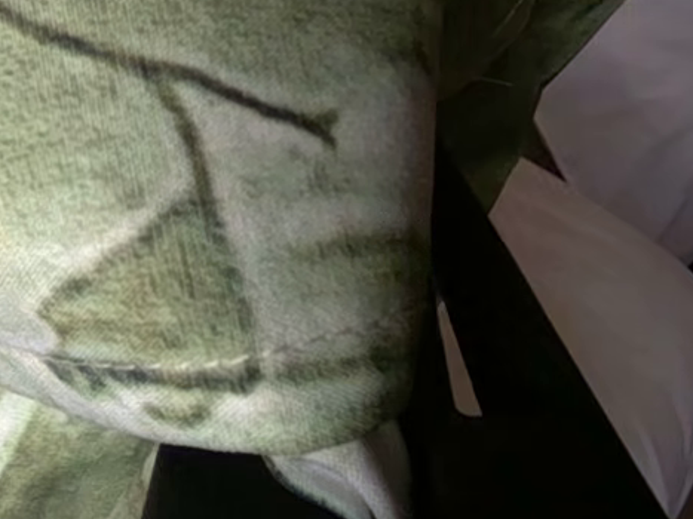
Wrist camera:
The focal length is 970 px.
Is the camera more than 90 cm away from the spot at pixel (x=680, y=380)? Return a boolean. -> False
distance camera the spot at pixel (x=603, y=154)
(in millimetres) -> 1175 mm
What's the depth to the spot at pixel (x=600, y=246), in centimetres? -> 62.8 cm
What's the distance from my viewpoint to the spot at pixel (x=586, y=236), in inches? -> 24.7 in
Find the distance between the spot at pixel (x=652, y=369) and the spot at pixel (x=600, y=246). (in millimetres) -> 84 mm
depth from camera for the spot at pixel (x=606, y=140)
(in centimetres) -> 116.1 cm
